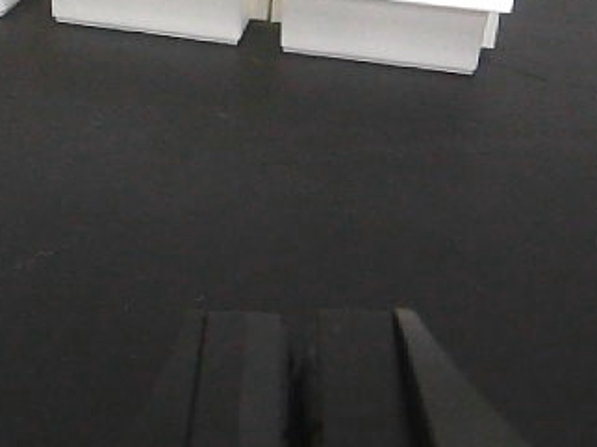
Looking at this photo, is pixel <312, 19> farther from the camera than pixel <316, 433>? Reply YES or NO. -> YES.
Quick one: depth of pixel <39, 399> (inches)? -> 13.6
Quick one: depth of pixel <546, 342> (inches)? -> 15.7
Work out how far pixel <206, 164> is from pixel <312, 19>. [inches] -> 6.6
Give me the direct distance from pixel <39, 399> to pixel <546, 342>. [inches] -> 8.1
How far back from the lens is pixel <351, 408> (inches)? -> 3.8
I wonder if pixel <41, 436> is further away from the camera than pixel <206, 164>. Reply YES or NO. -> NO.
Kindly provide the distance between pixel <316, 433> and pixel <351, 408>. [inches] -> 0.2
